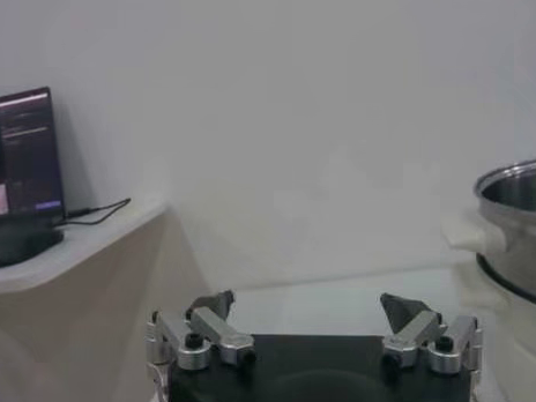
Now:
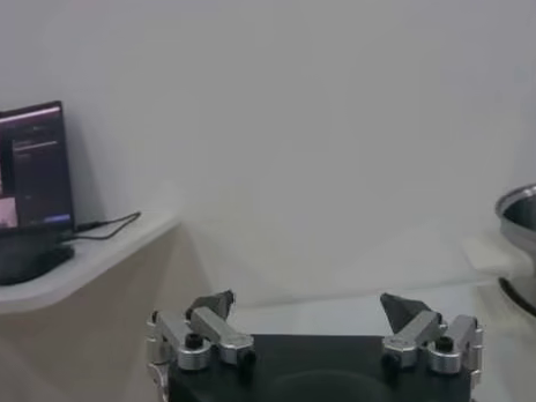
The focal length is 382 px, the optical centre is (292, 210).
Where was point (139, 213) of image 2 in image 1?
[129, 199]
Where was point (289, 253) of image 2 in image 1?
[279, 237]
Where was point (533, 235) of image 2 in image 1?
[507, 210]
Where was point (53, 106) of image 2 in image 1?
[41, 93]
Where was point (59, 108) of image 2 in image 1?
[47, 94]
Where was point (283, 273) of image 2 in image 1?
[273, 257]
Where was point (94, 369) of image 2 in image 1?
[88, 354]
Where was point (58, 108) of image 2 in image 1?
[46, 94]
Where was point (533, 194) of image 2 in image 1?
[512, 174]
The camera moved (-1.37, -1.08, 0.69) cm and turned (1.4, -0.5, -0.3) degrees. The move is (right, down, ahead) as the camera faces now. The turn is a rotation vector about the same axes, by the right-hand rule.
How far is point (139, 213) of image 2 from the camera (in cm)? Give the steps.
Same point in image 1: (129, 199)
Lens distortion: small
Without the rotation = (129, 199) rotated by (-1.4, 0.5, 0.3) degrees = (133, 208)
Disparity in x = 133 - 139 = -6 px, too small to triangulate
Depth ≈ 77.4 cm
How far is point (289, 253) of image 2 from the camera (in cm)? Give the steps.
Same point in image 1: (279, 237)
Lens distortion: small
Without the rotation = (279, 237) rotated by (-1.4, 0.5, 0.3) degrees = (282, 246)
Disparity in x = 282 - 289 = -7 px, too small to triangulate
Depth ≈ 74.2 cm
